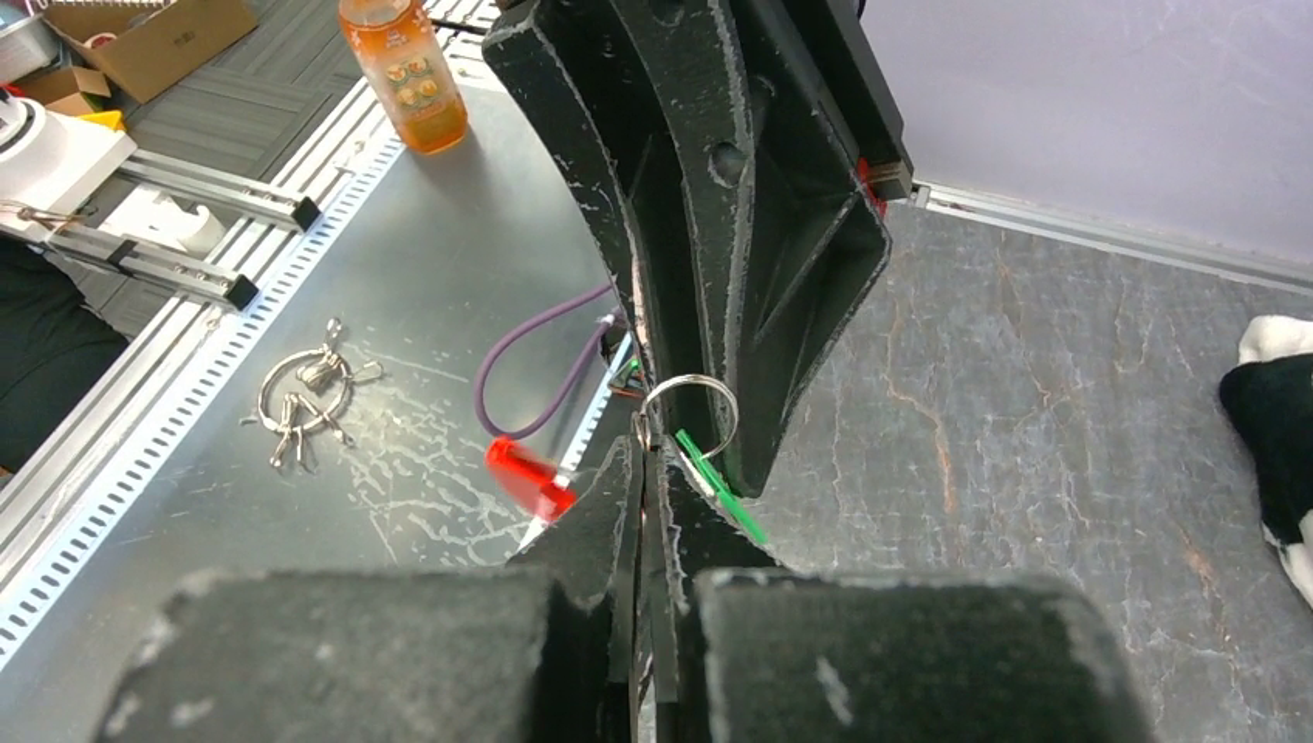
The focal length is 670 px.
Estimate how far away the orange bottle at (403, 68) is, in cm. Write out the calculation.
True span ≈ 7.4 cm
Endpoints: (372, 84), (440, 50)
Span in pixels = √((440 - 372)² + (84 - 50)²) = 76 px
Depth = focal length × true span / span in pixels = 670 × 7.4 / 76 = 65.2 cm
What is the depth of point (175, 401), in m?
0.617
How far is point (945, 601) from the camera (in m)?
0.033
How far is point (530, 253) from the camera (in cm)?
65.9
